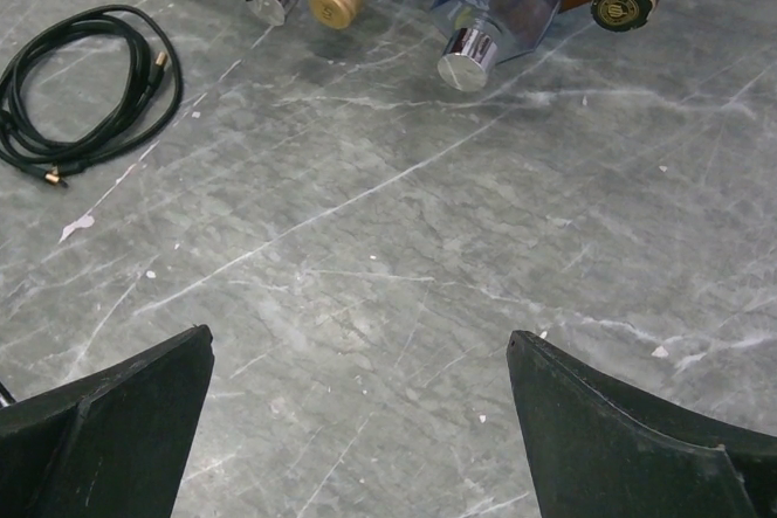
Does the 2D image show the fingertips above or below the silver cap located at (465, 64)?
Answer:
In the 2D image, the fingertips are below the silver cap located at (465, 64).
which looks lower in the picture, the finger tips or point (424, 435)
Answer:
In the picture, point (424, 435) appears lower than the finger tips.
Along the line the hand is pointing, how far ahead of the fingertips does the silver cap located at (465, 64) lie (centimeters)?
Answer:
Roughly 23 cm ahead of the tips.
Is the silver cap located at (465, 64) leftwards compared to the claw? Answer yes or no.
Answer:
no
